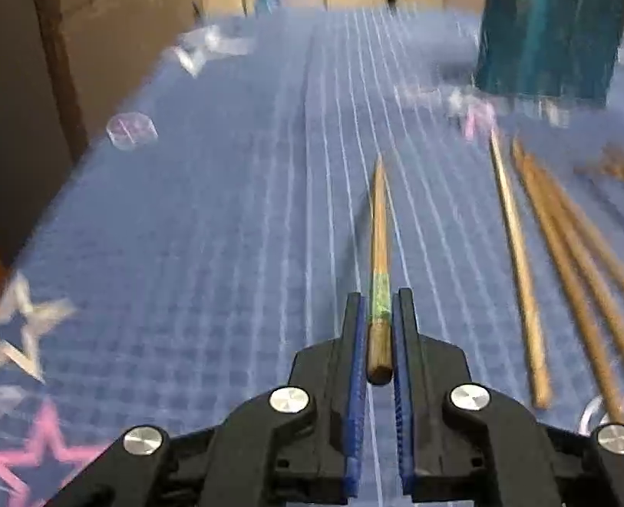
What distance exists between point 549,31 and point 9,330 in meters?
0.46

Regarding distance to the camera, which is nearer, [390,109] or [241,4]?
[390,109]

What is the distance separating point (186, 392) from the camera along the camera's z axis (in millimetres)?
199

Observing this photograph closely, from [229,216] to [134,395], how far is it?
0.13 meters

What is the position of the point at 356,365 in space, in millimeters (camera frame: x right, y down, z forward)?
(8, 20, 84)

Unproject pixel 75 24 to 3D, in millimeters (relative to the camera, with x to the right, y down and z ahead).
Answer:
(-372, -325, 588)

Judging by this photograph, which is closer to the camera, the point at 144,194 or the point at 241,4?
the point at 144,194

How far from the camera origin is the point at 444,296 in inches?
9.23

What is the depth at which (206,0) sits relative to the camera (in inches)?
54.53

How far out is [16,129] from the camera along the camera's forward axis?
68.1 cm

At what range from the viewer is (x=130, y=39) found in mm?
755

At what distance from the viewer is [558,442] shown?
0.07 metres

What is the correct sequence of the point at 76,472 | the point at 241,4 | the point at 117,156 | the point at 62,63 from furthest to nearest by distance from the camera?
1. the point at 241,4
2. the point at 62,63
3. the point at 117,156
4. the point at 76,472

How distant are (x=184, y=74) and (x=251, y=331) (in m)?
0.34

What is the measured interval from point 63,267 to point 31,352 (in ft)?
0.20

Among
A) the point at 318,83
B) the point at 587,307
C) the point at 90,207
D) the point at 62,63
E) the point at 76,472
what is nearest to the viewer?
the point at 76,472

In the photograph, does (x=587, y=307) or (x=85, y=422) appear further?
(x=587, y=307)

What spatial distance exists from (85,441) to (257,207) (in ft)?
0.57

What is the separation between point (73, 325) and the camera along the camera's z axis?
0.23 m

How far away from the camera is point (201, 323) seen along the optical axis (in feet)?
0.75

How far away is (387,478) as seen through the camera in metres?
0.17

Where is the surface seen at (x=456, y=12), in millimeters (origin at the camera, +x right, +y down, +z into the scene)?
(217, -371, 638)

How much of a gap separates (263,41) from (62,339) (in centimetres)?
43.7
